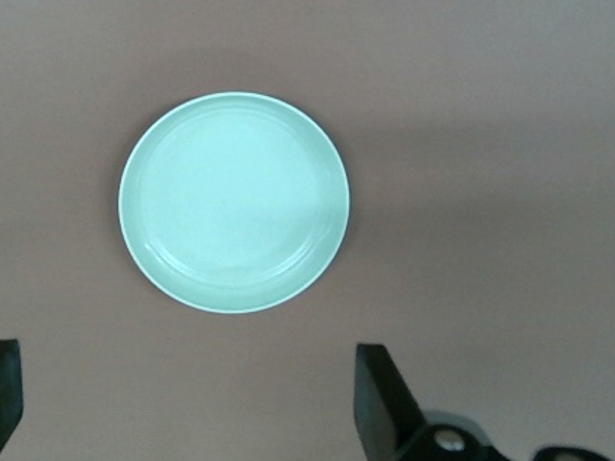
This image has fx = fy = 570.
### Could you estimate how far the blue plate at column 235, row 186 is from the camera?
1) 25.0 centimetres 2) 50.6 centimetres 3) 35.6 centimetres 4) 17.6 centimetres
2

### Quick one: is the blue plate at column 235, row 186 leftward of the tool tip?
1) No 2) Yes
1

